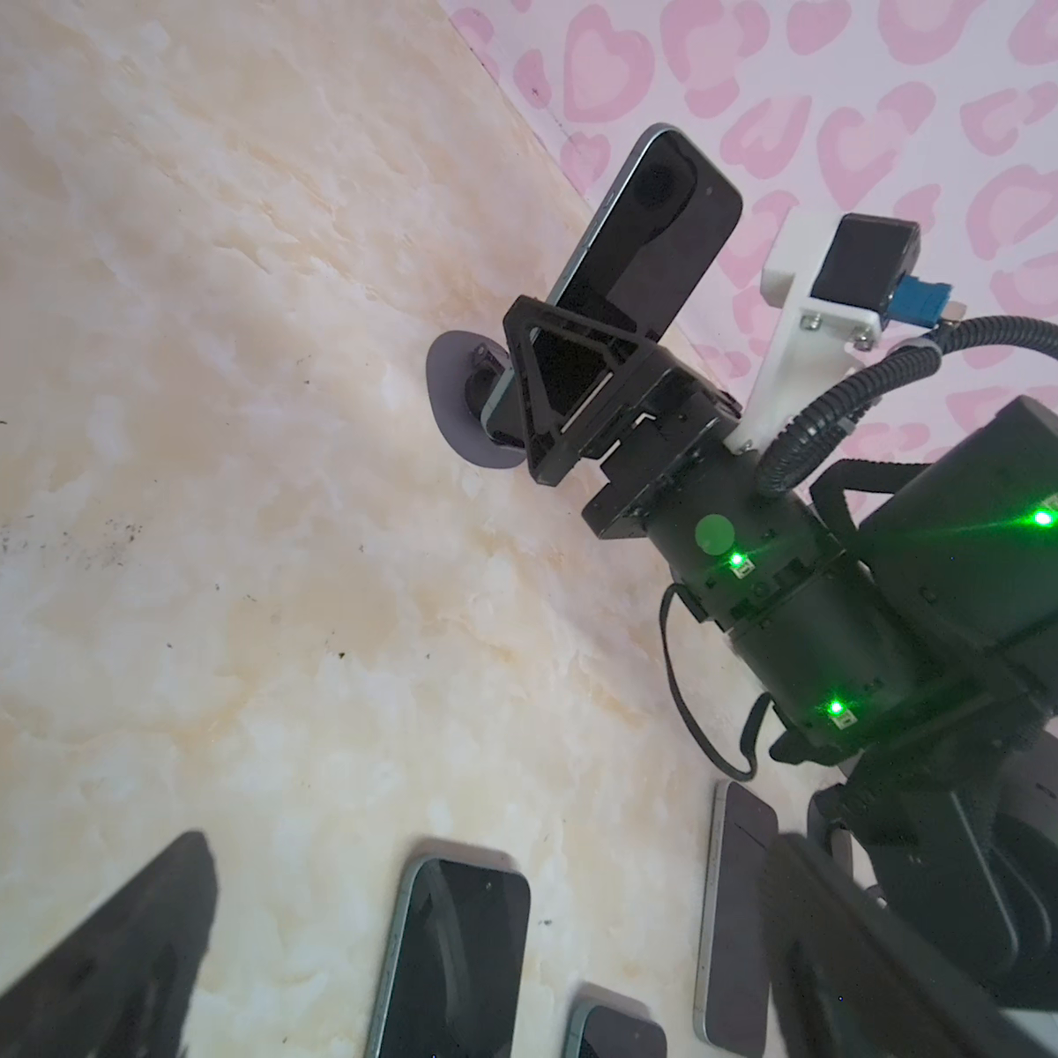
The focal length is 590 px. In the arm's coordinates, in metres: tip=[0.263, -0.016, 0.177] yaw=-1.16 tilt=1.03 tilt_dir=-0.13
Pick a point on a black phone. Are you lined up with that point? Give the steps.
Black phone: at (669, 214)
Going straight down, the gripper lands at: (187, 807)
Gap right in the image ≈ 0.121 m
Gap up in the image ≈ 0.226 m
Image right, in the arm's axes = (cos(yaw), sin(yaw)) = (cos(-1.16), sin(-1.16)) = (0.399, -0.917)
Image up, in the arm's axes = (-sin(yaw), cos(yaw)) = (0.917, 0.399)
Move = gap right × image right + gap up × image up = 0.121 × (0.399, -0.917) + 0.226 × (0.917, 0.399) = (0.256, -0.021) m
Target = tip + move = (0.263, -0.016) + (0.256, -0.021) = (0.519, -0.037) m
Length of the move = √(0.256² + (-0.021)²) = 0.257 m
Lined up (within 0.02 m)? 0.257 ≥ 0.02, so no
